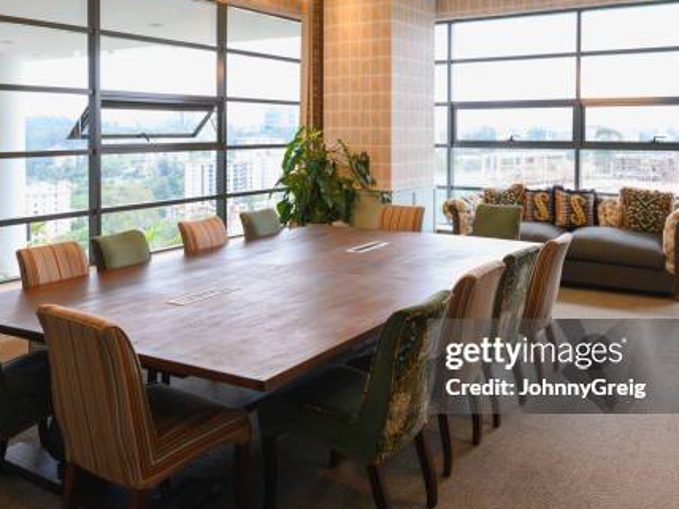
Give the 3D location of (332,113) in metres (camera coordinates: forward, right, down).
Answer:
(8.02, -0.07, -1.41)

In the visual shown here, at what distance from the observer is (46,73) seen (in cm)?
558

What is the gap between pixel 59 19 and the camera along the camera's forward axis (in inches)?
222

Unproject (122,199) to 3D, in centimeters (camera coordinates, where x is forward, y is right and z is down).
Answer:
(625, -169, -43)

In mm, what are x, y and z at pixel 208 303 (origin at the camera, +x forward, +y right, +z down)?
(3274, -534, 201)

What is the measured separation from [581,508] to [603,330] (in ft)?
9.74

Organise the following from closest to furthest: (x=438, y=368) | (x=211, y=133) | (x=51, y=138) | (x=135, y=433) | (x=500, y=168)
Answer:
(x=135, y=433), (x=438, y=368), (x=51, y=138), (x=211, y=133), (x=500, y=168)

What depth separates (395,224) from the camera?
5931mm

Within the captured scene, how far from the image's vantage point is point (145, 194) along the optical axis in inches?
254

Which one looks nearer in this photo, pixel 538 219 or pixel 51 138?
pixel 51 138

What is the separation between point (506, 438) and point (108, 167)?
12.5 ft

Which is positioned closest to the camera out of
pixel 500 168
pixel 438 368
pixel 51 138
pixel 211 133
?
pixel 438 368

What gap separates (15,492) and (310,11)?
232 inches

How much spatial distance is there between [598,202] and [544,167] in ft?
2.84

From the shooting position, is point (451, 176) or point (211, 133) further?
point (451, 176)

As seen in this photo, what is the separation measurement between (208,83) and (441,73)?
2843mm

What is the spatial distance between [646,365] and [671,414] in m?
0.87

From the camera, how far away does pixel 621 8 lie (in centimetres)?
759

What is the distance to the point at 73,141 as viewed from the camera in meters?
5.83

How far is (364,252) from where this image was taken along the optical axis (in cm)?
460

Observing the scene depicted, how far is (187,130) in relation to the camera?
22.4ft

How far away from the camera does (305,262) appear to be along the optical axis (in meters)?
4.28

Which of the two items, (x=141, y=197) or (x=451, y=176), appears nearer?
(x=141, y=197)
